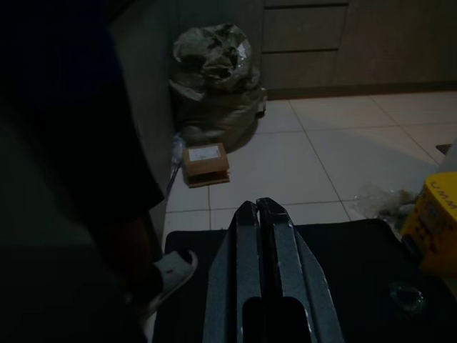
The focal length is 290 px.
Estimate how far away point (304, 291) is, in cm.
6.8
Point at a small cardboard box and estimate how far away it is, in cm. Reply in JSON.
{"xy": [205, 166], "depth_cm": 132.0}
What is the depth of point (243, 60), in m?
1.368
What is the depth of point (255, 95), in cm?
152.3
